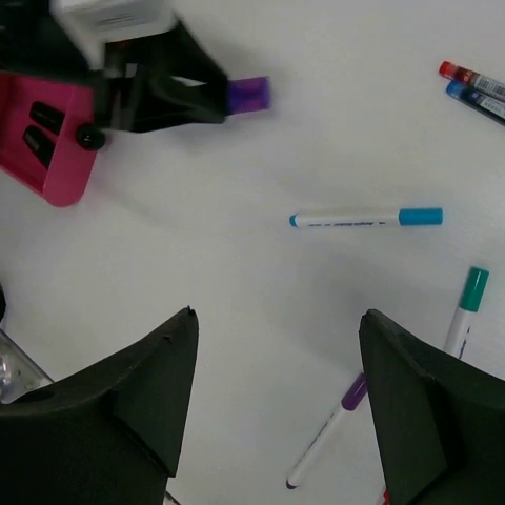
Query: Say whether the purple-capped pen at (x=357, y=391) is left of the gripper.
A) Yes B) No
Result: B) No
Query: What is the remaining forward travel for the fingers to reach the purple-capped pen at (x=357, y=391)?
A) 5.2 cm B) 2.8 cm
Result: A) 5.2 cm
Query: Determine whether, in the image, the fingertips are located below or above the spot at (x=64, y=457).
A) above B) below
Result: A) above
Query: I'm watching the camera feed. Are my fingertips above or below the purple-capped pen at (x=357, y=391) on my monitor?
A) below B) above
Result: B) above
